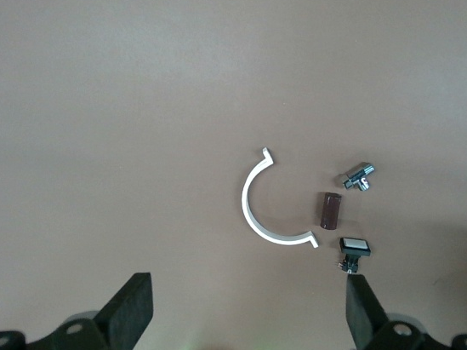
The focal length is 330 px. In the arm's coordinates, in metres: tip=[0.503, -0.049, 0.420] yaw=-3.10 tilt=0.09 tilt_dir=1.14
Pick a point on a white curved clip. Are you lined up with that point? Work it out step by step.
White curved clip: pixel (307, 237)
Going straight down, the gripper lands at: (273, 162)
Offset right in the image ≈ 0.057 m
Offset up in the image ≈ -0.135 m
Image right, in the arm's axes = (cos(yaw), sin(yaw)) = (cos(-3.10), sin(-3.10)) = (-0.999, -0.042)
Image up, in the arm's axes = (-sin(yaw), cos(yaw)) = (0.042, -0.999)
Move = offset right · image right + offset up · image up = 0.057 · (-0.999, -0.042) + (-0.135) · (0.042, -0.999) = (-0.063, 0.132) m
Target = tip + move = (0.503, -0.049) + (-0.063, 0.132) = (0.440, 0.083) m
Distance to move = √((-0.063)² + 0.132²) = 0.146 m
Lined up (within 0.02 m)? 0.146 ≥ 0.02, so no
